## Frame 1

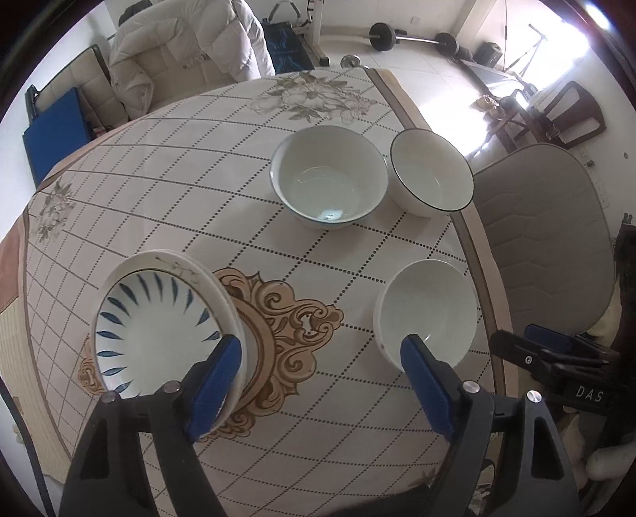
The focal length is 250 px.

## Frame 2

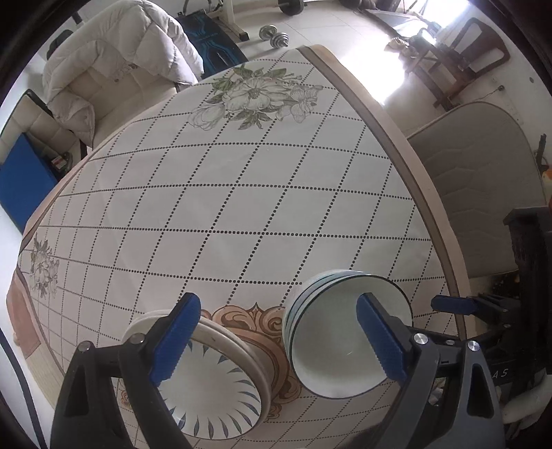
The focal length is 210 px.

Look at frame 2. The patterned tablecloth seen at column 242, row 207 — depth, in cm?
24.7 centimeters.
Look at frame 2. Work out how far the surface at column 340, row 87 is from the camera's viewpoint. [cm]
26.4 centimeters.
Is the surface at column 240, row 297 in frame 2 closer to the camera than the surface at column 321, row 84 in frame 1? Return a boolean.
True
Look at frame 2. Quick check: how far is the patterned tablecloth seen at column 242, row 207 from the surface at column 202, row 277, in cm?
9.6 centimeters.
